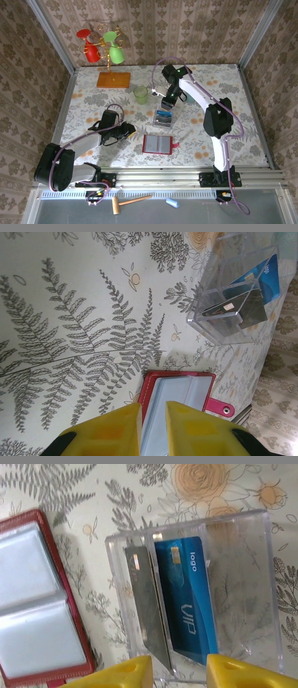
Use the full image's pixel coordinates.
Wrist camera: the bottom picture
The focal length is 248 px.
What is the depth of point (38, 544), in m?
0.21
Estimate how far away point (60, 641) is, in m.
0.23
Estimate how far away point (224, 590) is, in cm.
19.8
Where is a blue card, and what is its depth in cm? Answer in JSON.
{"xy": [187, 598], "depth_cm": 15.2}
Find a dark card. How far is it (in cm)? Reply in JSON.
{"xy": [149, 611], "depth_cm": 16.8}
